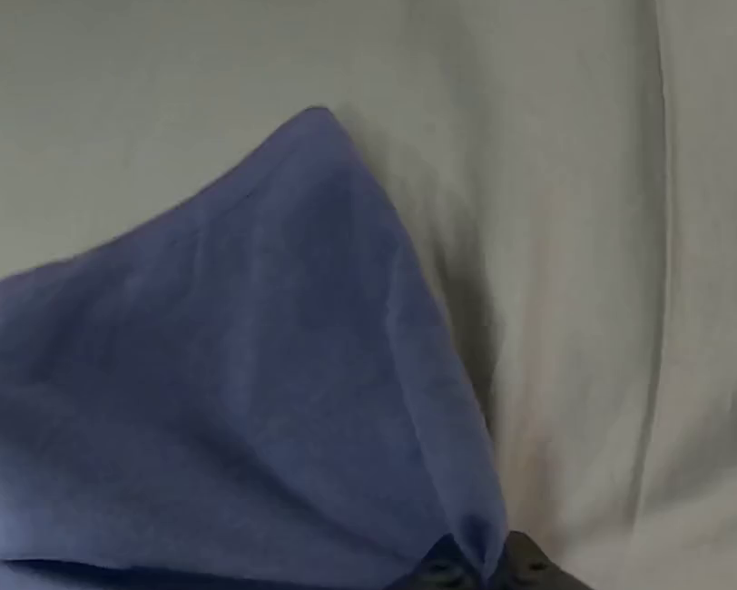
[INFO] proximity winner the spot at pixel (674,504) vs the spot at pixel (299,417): the spot at pixel (674,504)
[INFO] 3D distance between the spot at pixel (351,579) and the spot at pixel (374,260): 8.6 centimetres
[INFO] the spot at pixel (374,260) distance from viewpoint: 14.6 centimetres
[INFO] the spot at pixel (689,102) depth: 13.9 centimetres
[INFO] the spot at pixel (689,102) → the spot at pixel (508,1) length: 8.0 centimetres
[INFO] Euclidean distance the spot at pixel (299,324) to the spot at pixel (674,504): 11.1 centimetres
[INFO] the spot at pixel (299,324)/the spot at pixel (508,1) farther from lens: the spot at pixel (508,1)
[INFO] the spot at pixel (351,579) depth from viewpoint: 11.7 centimetres
